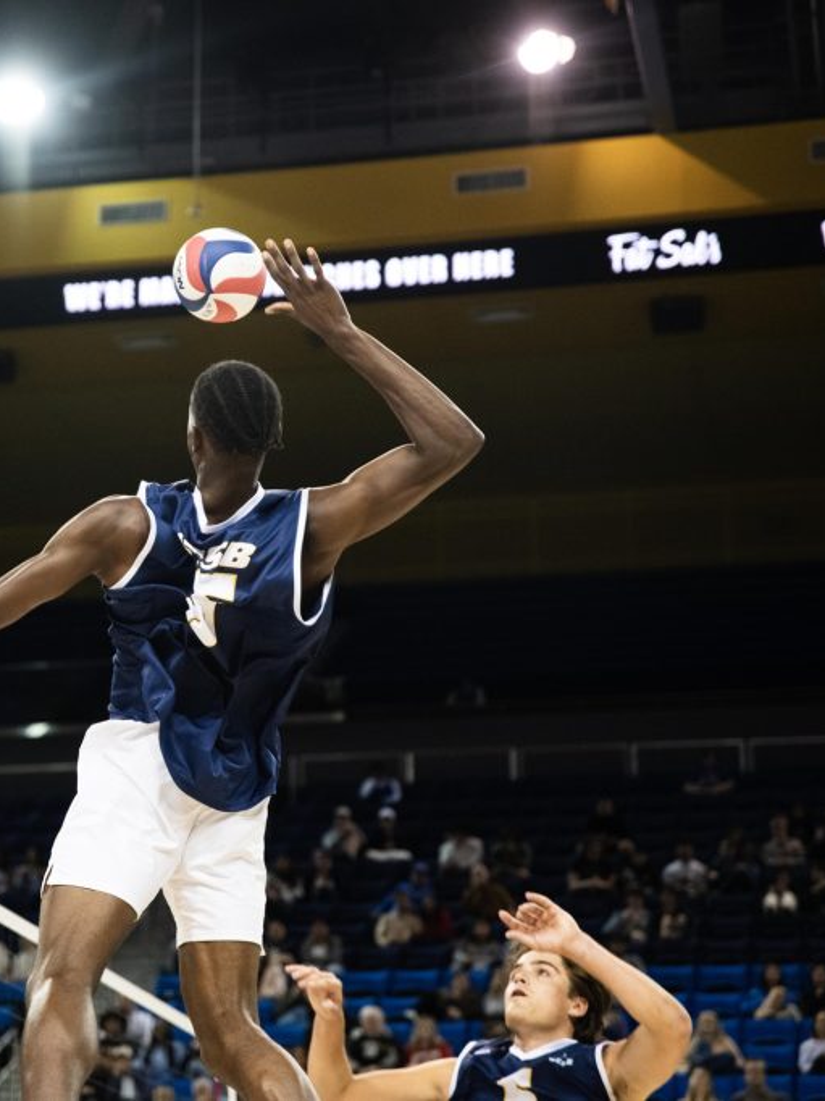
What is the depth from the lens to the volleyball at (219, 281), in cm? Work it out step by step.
Edges: (171, 275), (268, 275)
Real size across the line of sight ≈ 29.3 cm
Size in pixels = 268 - 171 = 97 px
Focal length ≈ 1910 px
Distance = focal length · real size / size in pixels = 1910 · 29.3 / 97 = 576.9 cm
